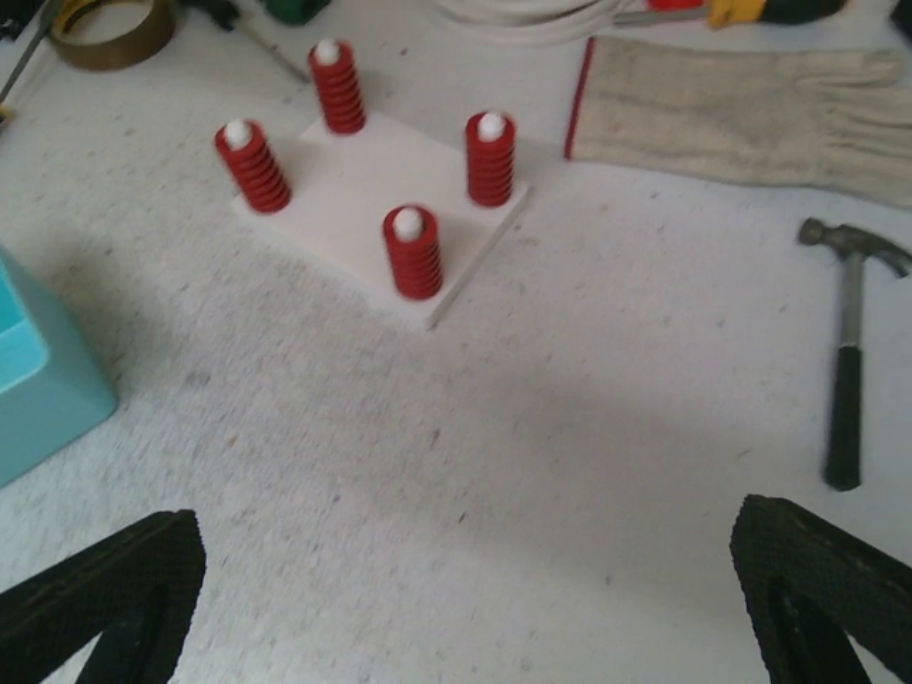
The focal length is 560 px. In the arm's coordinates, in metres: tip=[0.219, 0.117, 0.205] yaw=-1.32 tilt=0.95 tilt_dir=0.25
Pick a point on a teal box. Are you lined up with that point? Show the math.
Teal box: pixel (54, 392)
Spot straight below the gripper: (458, 594)
Gap right in the image: about -0.197 m
Gap up in the image: about 0.086 m
Image right, in the arm's axes = (cos(yaw), sin(yaw)) = (cos(-1.32), sin(-1.32)) = (0.248, -0.969)
Image up, in the arm's axes = (-sin(yaw), cos(yaw)) = (0.969, 0.248)
Move = gap right * image right + gap up * image up = -0.197 * (0.248, -0.969) + 0.086 * (0.969, 0.248) = (0.034, 0.212) m
Goal = tip + move = (0.219, 0.117) + (0.034, 0.212) = (0.253, 0.329) m
Distance to move = sqrt(0.034^2 + 0.212^2) = 0.215 m
Lined up (within 0.02 m)? 0.215 >= 0.02, so no
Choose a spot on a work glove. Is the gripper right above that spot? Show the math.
Work glove: pixel (821, 120)
Spot straight below the gripper: (458, 594)
Gap right in the image: about 0.242 m
Gap up in the image: about 0.287 m
Image right, in the arm's axes = (cos(yaw), sin(yaw)) = (cos(-1.32), sin(-1.32)) = (0.248, -0.969)
Image up, in the arm's axes = (-sin(yaw), cos(yaw)) = (0.969, 0.248)
Move = gap right * image right + gap up * image up = 0.242 * (0.248, -0.969) + 0.287 * (0.969, 0.248) = (0.338, -0.163) m
Goal = tip + move = (0.219, 0.117) + (0.338, -0.163) = (0.557, -0.046) m
Distance to move = sqrt(0.338^2 + (-0.163)^2) = 0.375 m
Lined up (within 0.02 m)? 0.375 >= 0.02, so no
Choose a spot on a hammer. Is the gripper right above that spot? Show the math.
Hammer: pixel (852, 242)
Spot straight below the gripper: (458, 594)
Gap right in the image: about 0.240 m
Gap up in the image: about 0.196 m
Image right, in the arm's axes = (cos(yaw), sin(yaw)) = (cos(-1.32), sin(-1.32)) = (0.248, -0.969)
Image up, in the arm's axes = (-sin(yaw), cos(yaw)) = (0.969, 0.248)
Move = gap right * image right + gap up * image up = 0.240 * (0.248, -0.969) + 0.196 * (0.969, 0.248) = (0.249, -0.184) m
Goal = tip + move = (0.219, 0.117) + (0.249, -0.184) = (0.468, -0.067) m
Distance to move = sqrt(0.249^2 + (-0.184)^2) = 0.310 m
Lined up (within 0.02 m)? 0.310 >= 0.02, so no
